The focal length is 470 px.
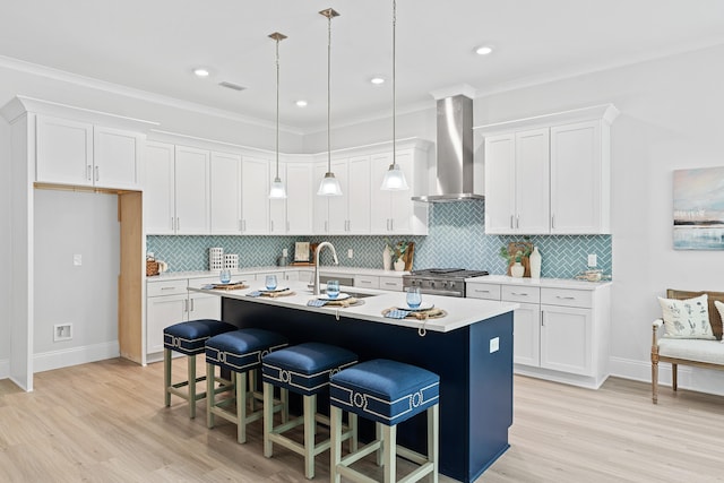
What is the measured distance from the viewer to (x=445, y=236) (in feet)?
18.9

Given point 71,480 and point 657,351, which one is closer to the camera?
point 71,480

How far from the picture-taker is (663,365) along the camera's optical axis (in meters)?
4.31

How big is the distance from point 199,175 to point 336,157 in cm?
181

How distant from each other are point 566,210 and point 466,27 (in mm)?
1957

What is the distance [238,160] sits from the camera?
605cm

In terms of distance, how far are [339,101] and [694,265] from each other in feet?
13.4

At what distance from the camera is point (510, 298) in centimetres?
462

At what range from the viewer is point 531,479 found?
2.66 meters

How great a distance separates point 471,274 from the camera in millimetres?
5129

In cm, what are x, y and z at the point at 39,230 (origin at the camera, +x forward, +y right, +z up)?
(472, -321, 11)

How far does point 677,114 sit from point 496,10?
2061 mm

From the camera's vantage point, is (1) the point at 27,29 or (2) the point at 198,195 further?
(2) the point at 198,195

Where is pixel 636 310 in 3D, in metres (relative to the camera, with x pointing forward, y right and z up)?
(4.47, 2.59, -0.65)

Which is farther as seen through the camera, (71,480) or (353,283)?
(353,283)

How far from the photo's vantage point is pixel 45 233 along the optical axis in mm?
4773

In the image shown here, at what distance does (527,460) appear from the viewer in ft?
9.43

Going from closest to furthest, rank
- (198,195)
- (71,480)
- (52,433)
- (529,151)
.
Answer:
(71,480) → (52,433) → (529,151) → (198,195)

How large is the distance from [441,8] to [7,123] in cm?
417

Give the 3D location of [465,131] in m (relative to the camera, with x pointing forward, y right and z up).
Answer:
(5.36, 1.17, 1.24)

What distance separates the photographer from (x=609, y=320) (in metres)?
4.58

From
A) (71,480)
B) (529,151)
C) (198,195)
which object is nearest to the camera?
(71,480)

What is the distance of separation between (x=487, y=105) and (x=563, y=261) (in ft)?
6.35
